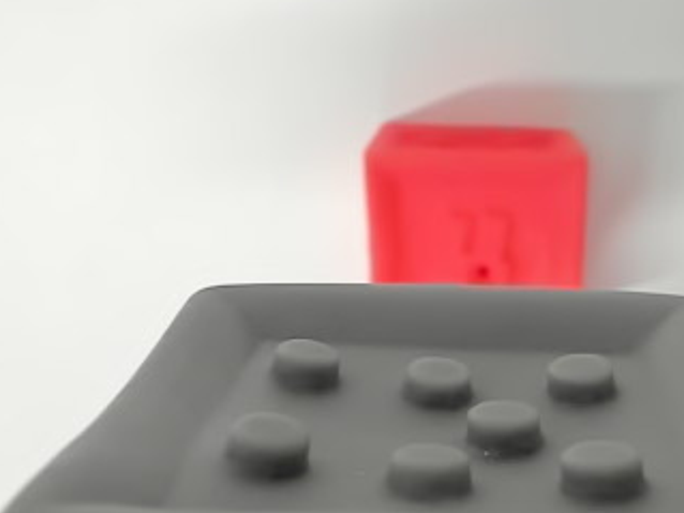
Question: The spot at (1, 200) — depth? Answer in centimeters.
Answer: 32.7

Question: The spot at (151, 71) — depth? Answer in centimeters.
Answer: 31.3

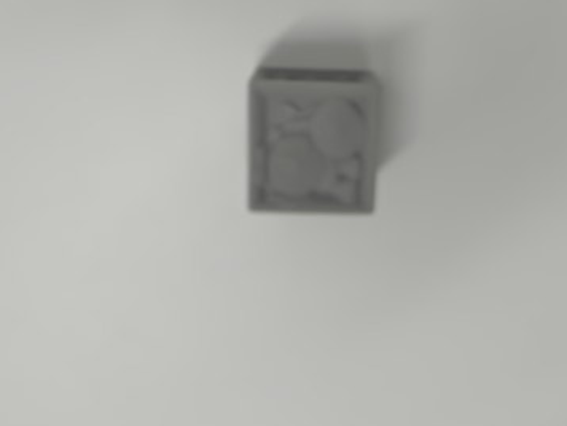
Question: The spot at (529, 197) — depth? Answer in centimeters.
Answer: 38.8

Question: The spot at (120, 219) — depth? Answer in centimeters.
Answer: 39.9

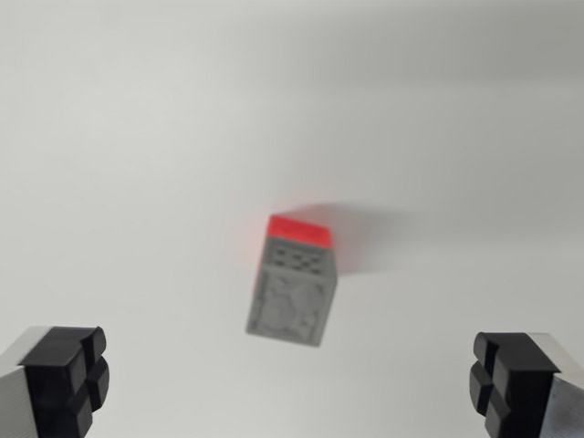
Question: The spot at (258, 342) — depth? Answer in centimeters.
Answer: 44.8

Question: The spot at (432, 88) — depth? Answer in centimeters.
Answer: 36.5

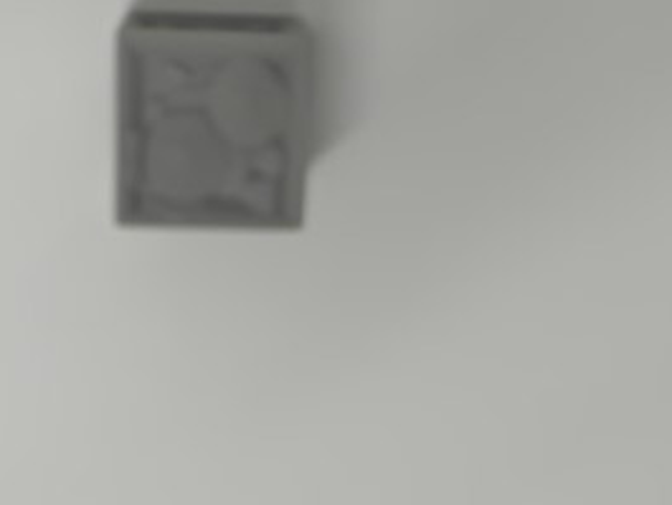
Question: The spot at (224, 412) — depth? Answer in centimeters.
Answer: 43.2

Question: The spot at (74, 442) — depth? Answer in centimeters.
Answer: 43.0

